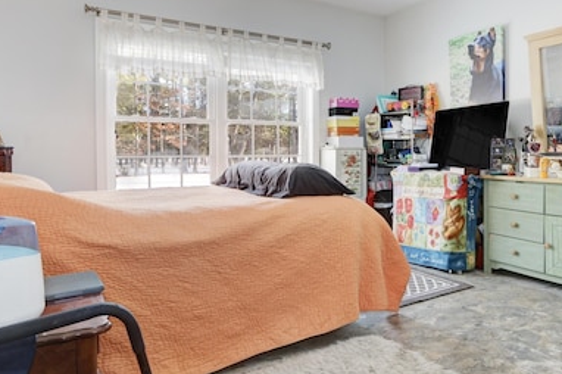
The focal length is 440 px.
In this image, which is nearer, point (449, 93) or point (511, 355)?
point (511, 355)

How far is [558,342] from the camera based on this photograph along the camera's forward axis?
2203 millimetres

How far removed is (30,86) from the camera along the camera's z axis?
3722 millimetres

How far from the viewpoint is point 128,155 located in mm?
4096

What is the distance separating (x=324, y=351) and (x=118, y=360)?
0.94 meters

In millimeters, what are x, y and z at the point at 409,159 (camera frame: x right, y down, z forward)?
(1381, -291, 4526)

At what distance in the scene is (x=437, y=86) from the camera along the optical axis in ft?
14.5

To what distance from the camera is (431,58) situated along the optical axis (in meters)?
4.49

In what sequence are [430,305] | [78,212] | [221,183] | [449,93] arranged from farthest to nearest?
[449,93] → [221,183] → [430,305] → [78,212]

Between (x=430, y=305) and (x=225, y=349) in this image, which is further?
(x=430, y=305)

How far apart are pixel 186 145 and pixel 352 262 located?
95.7 inches

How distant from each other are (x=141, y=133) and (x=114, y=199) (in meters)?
1.64

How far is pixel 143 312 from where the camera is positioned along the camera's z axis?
1.93 meters

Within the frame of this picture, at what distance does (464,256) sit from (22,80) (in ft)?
12.5

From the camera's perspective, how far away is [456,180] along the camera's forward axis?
357 centimetres

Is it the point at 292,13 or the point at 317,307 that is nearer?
the point at 317,307

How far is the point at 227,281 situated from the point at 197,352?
1.05 ft

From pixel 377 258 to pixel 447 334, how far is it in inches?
22.5

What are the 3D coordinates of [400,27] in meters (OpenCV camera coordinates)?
(1.40, -1.86, 4.90)

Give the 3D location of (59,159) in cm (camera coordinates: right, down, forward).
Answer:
(-174, -23, 384)

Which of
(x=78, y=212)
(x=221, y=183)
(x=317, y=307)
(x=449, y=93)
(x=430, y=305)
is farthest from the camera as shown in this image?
(x=449, y=93)

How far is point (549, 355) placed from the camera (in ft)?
6.77

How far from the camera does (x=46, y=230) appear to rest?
5.78 ft
